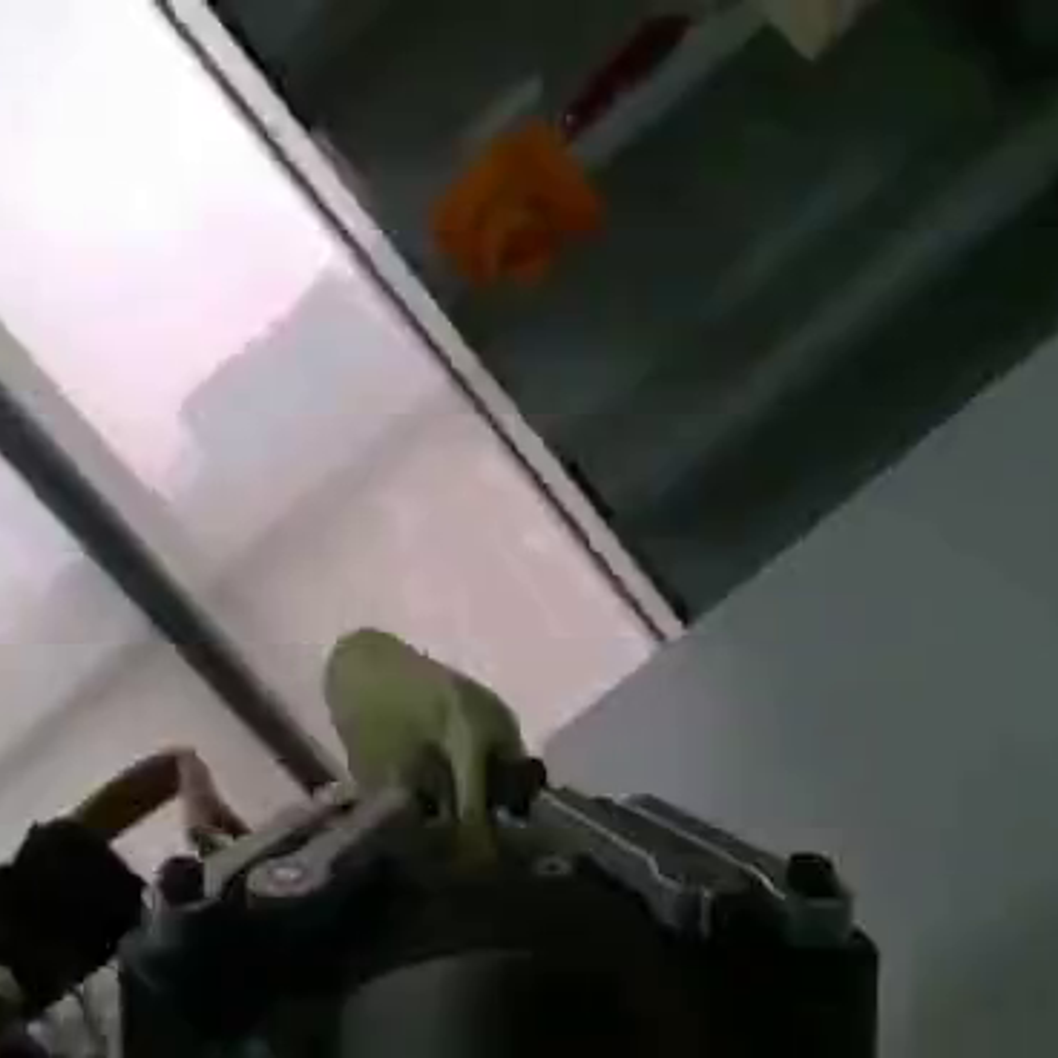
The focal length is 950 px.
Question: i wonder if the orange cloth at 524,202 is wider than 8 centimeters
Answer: Yes.

